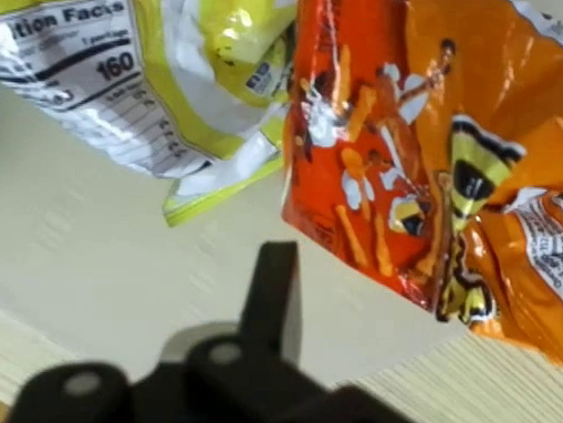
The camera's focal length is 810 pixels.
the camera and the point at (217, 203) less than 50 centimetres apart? yes
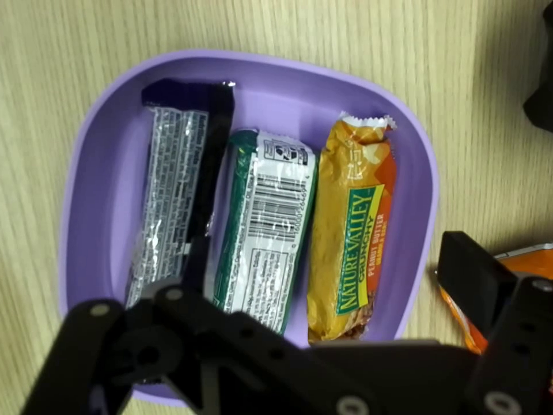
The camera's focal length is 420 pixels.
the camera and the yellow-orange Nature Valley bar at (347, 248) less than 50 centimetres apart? yes
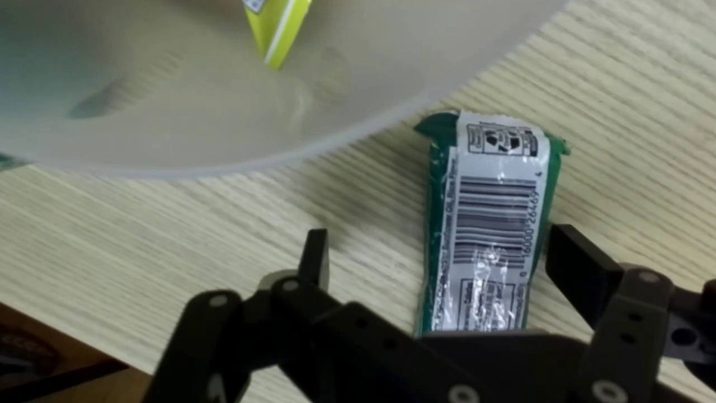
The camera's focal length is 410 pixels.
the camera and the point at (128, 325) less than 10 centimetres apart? no
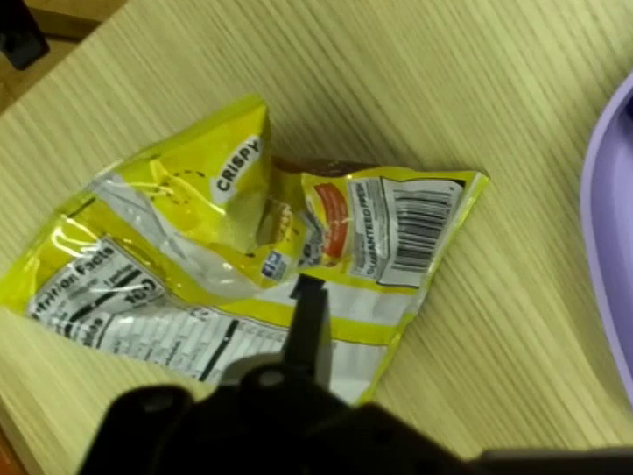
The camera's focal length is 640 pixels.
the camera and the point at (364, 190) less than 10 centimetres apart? no
